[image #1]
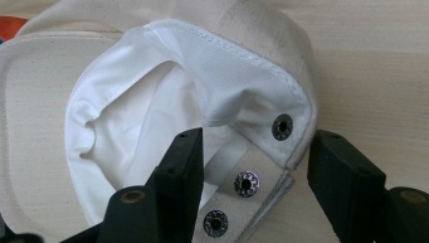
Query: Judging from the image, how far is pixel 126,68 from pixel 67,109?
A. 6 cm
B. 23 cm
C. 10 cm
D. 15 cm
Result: A.
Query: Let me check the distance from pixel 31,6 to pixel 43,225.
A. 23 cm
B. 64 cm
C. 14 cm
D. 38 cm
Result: A.
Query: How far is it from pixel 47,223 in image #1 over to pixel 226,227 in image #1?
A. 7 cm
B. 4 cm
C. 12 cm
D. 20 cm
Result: D.
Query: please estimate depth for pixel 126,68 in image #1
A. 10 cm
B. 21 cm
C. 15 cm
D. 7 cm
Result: B.
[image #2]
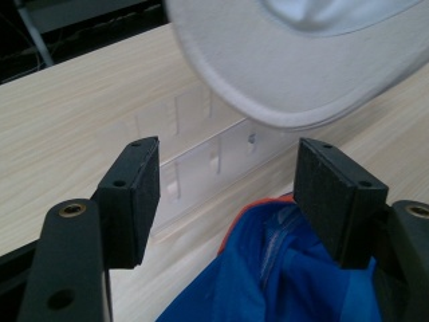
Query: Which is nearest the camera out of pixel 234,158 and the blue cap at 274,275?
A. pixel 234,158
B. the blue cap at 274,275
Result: B.
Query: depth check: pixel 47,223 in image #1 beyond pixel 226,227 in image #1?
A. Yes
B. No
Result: A.
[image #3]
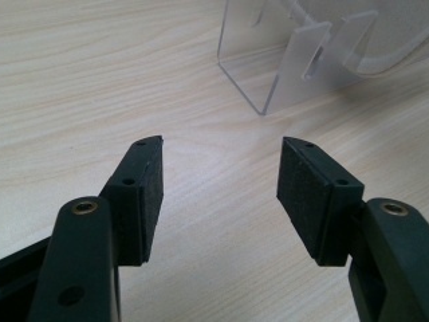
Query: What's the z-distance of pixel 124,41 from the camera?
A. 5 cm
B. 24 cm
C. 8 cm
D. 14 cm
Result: B.
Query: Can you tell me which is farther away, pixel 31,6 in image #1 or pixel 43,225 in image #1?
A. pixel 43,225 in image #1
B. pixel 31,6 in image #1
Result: B.
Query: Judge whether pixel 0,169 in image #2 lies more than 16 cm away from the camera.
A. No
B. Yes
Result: B.
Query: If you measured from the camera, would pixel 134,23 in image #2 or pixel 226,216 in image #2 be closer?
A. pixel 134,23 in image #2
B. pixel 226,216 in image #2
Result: B.
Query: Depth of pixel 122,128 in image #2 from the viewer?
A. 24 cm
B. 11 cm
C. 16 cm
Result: A.
